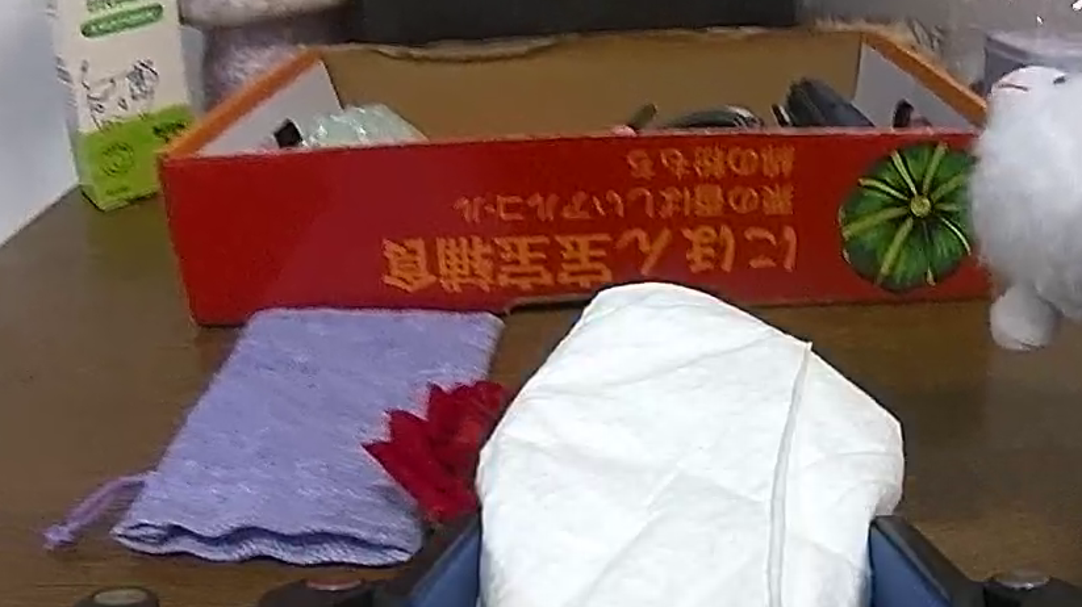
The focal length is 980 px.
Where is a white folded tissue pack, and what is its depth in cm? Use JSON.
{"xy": [689, 513], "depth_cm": 15.1}
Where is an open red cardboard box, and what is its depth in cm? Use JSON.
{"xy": [554, 234], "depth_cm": 35.8}
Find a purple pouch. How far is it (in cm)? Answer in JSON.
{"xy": [308, 431], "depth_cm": 28.7}
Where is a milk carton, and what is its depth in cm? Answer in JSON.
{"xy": [111, 11], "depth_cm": 47.6}
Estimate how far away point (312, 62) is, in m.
0.52
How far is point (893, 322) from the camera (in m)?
0.37
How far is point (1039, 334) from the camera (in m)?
0.19
